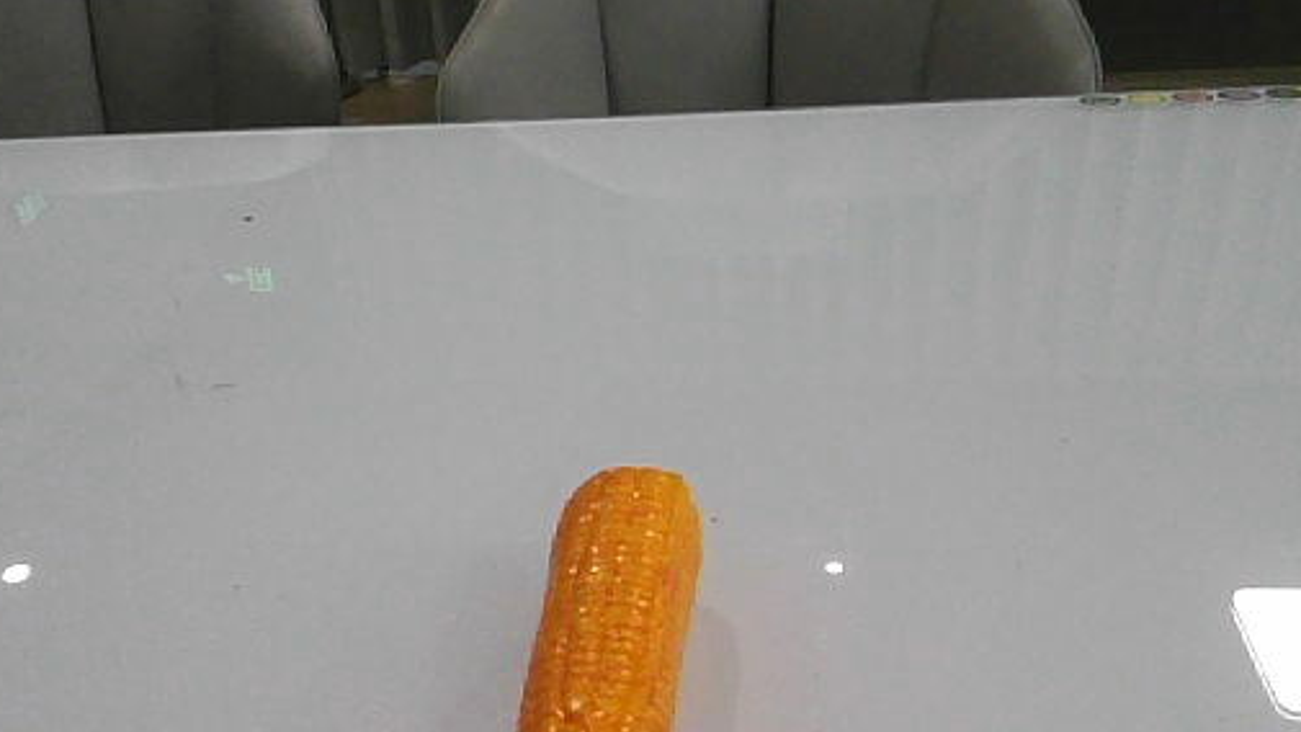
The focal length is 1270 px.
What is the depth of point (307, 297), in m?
0.63
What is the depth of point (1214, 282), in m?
0.57
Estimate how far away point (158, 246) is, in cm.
70.6
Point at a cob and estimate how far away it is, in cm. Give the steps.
Pixel: (614, 612)
Opposite edges: (540, 626), (687, 653)
Size in pixels = sqrt((687 - 540)**2 + (653 - 626)**2) = 149 px
Real size ~ 4.0 cm
Depth = focal length * real size / size in pixels = 1270 * 4.0 / 149 = 34.1 cm
